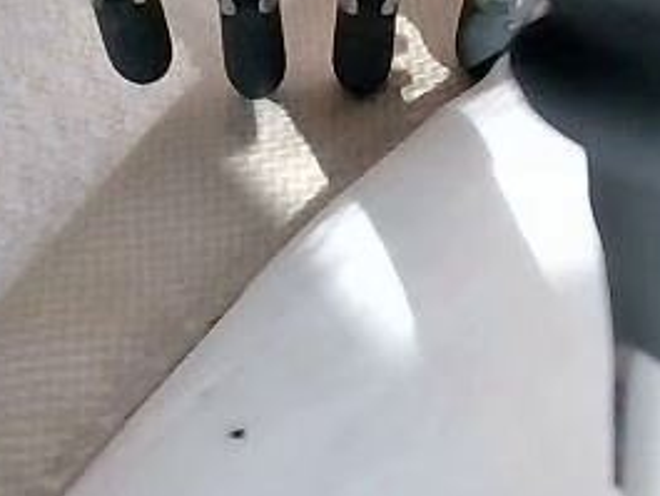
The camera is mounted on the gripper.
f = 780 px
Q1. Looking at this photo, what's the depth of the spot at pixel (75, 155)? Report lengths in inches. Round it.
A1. 8 in

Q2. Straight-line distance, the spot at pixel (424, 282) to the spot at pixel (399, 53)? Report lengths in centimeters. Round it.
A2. 6 cm

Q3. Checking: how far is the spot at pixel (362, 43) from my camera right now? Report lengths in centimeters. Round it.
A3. 18 cm

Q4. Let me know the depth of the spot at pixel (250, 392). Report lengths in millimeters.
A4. 165 mm

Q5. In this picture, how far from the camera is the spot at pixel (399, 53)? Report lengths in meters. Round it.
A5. 0.20 m

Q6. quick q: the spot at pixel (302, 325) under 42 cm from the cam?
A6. yes

